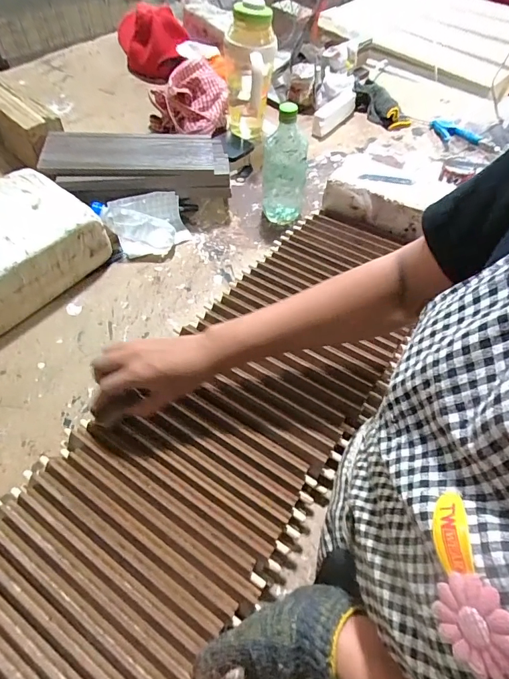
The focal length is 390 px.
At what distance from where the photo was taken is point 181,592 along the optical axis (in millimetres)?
371

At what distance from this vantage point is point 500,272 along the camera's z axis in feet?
0.73

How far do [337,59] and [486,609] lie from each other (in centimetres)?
131.1

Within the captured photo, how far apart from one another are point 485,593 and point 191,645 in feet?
0.95

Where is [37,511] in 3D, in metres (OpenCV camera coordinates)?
(-0.231, 0.184, 0.413)

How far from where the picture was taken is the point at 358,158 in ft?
3.04

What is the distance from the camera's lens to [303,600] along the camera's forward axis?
33.1cm

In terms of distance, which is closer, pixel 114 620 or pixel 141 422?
pixel 114 620

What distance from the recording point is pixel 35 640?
34.8 centimetres

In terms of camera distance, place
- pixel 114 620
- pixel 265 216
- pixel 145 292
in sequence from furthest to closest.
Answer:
pixel 265 216, pixel 145 292, pixel 114 620

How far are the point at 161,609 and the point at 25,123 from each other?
874 millimetres

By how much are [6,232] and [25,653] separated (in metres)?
0.53

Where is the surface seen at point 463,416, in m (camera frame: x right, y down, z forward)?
(0.113, 0.041, 0.209)

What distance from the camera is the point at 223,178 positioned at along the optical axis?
0.73 meters

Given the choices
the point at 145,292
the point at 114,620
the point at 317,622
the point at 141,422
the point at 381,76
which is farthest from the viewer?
the point at 381,76

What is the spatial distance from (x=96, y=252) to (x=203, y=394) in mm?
347

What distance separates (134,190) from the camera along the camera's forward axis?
0.72 m

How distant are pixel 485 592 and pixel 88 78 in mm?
1453

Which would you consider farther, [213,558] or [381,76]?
[381,76]

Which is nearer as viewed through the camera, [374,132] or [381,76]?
[374,132]

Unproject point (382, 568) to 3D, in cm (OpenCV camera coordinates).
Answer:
(8.8, 15.7, 26.5)

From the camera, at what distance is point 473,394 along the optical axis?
0.21 m

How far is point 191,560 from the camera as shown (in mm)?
387
